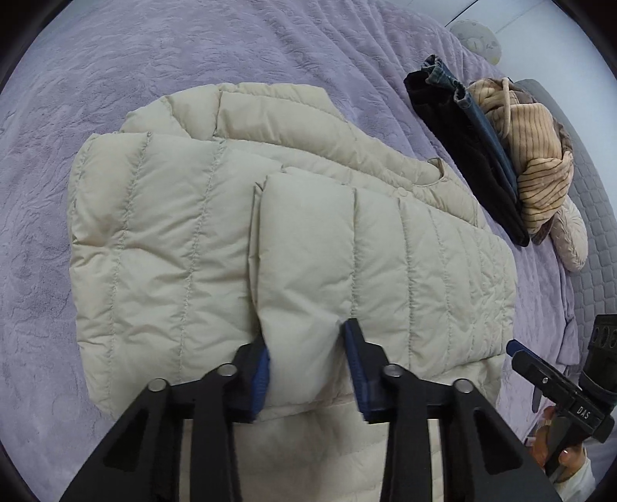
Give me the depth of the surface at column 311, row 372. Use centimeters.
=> 11.0 centimeters, roughly.
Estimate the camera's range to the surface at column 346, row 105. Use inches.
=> Depth: 8.9 inches.
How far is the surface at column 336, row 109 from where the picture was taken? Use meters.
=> The surface at column 336, row 109 sits about 0.170 meters away.
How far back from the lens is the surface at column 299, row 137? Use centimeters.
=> Maybe 14.8 centimeters.
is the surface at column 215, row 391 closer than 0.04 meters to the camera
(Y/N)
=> N.
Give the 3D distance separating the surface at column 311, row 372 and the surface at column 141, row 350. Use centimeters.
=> Around 8.7 centimeters, point to point.
